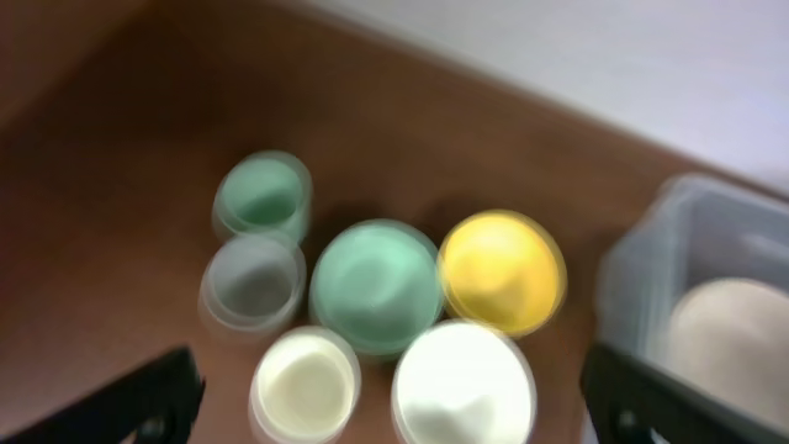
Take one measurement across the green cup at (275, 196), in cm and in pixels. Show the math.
Physical size ~ 8.4 cm
Edge pixels: (218, 192), (311, 199)
Size in the image = sqrt((311 - 218)**2 + (199 - 192)**2) = 93 px
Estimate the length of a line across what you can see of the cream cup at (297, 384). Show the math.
Physical size ~ 8.1 cm
Edge pixels: (250, 384), (360, 384)
Size in the image = 360 - 250 = 110 px
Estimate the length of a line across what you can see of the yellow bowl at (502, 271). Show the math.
Physical size ~ 12.3 cm
Edge pixels: (442, 246), (564, 293)
Size in the image = sqrt((564 - 442)**2 + (293 - 246)**2) = 131 px
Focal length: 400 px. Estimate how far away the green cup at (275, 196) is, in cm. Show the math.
Distance = focal length * physical size / size in the image = 400 * 8.4 / 93 = 36.1 cm
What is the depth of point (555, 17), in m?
0.459
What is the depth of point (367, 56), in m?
0.558
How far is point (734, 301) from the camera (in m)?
0.371
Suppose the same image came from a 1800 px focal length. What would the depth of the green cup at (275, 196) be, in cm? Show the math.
Distance = focal length * physical size / size in the image = 1800 * 8.4 / 93 = 162.6 cm
